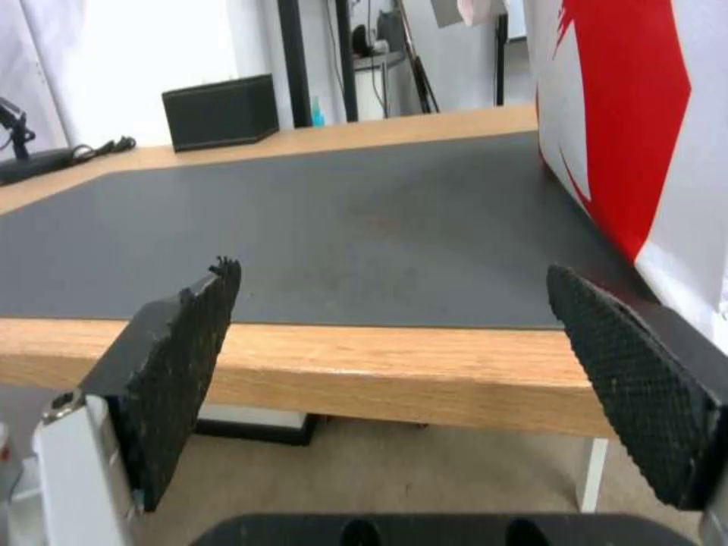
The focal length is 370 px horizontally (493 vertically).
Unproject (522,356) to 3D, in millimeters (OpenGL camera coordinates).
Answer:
(86, -35, -206)

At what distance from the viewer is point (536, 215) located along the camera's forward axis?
1.059 ft

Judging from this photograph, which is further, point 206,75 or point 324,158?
point 206,75

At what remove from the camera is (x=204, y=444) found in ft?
4.185

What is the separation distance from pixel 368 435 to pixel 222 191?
875 millimetres

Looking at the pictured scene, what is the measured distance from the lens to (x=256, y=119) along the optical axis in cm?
77.5

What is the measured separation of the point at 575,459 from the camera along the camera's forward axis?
3.449 feet

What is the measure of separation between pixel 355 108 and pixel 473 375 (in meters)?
1.455

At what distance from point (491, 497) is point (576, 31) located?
39.02 inches

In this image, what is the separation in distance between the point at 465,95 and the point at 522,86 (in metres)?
0.406

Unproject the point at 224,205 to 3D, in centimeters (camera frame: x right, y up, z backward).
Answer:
(-17.6, 6.1, -45.6)

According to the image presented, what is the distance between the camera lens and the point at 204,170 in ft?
2.054

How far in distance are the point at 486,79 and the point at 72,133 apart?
2.618 m

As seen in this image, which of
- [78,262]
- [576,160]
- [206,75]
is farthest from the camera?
[206,75]

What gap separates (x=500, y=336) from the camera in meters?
0.219

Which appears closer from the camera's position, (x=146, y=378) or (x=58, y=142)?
(x=146, y=378)

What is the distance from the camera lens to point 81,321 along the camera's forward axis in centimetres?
28.3

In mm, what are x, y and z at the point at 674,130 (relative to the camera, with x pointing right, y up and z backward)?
(137, 47, -165)

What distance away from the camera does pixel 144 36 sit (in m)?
0.886

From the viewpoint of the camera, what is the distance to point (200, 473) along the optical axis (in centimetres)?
119.0

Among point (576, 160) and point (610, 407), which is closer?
point (610, 407)

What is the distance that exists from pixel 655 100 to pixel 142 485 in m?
0.224

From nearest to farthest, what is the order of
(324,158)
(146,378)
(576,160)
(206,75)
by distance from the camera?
(146,378), (576,160), (324,158), (206,75)
